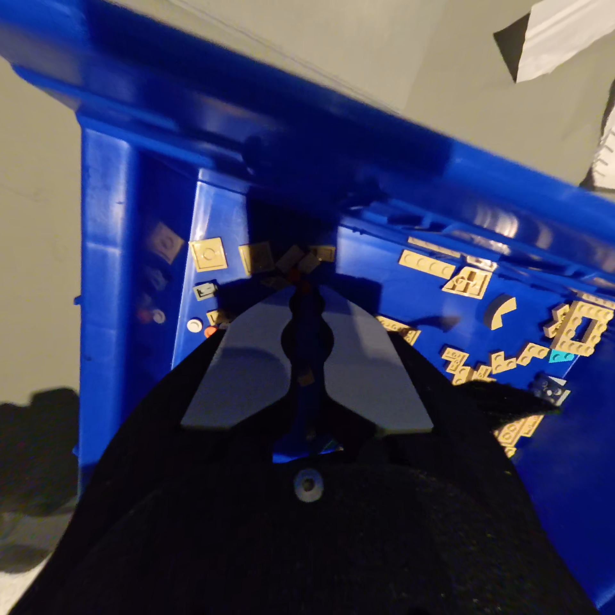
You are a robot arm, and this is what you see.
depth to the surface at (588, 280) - 3 inches
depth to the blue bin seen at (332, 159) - 2 inches
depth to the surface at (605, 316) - 6 inches
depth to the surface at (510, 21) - 4 inches
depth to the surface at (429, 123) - 5 inches
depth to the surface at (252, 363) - 3 inches
